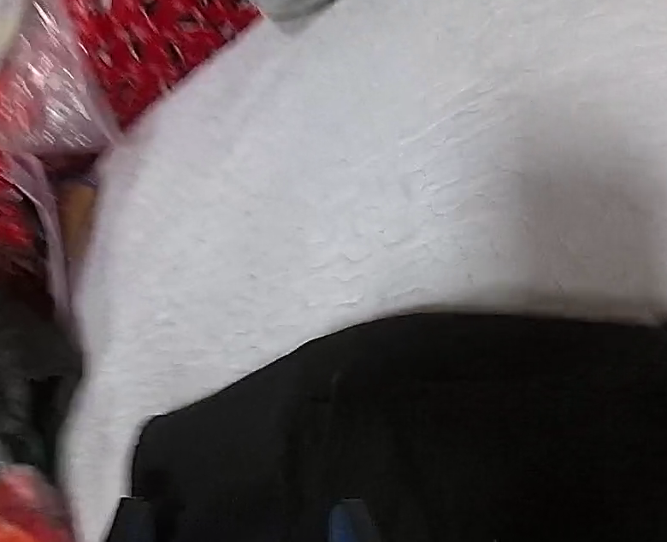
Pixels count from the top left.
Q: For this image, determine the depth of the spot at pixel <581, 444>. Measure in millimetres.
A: The spot at pixel <581, 444> sits about 151 millimetres away.
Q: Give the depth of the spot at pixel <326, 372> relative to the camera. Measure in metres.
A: Approximately 0.236 metres.
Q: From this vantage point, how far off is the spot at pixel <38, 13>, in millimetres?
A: Approximately 523 millimetres.
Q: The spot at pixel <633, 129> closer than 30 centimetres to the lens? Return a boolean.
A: true
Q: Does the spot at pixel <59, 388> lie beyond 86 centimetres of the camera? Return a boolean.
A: false
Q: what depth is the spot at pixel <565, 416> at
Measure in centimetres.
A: It's 15.9 centimetres away.
